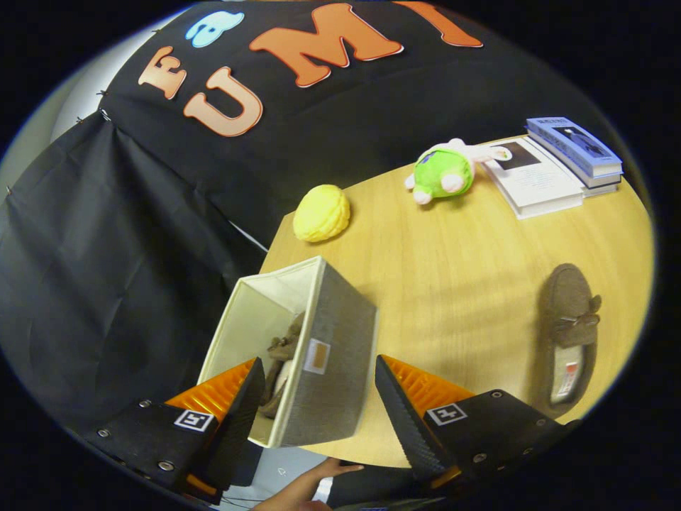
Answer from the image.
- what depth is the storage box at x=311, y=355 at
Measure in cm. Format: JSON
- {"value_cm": 20.7}
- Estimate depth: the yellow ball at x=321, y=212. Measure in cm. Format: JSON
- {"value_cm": 55.3}
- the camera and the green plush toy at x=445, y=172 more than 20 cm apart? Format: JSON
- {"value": true}
